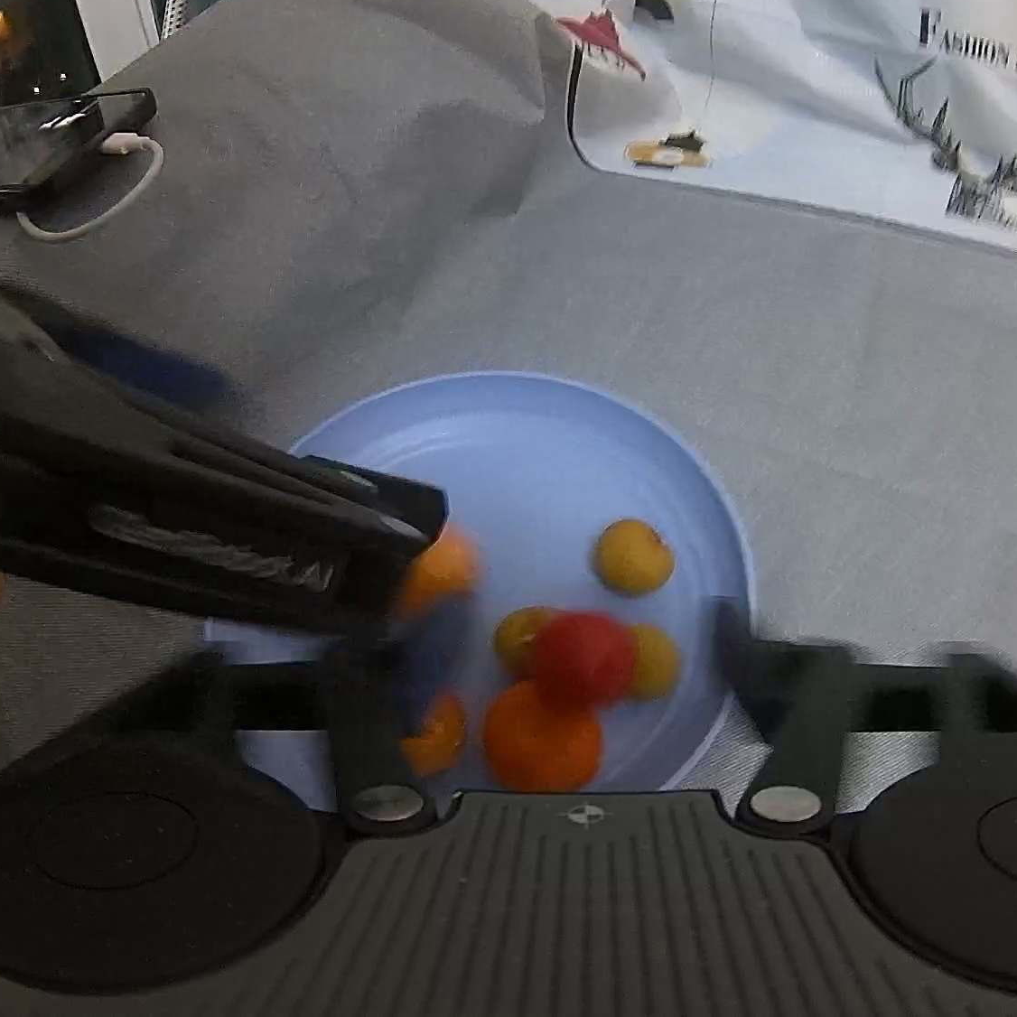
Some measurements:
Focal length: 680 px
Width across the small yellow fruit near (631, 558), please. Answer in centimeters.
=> 2.6 cm
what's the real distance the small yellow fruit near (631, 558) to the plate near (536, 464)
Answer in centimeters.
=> 6.3 cm
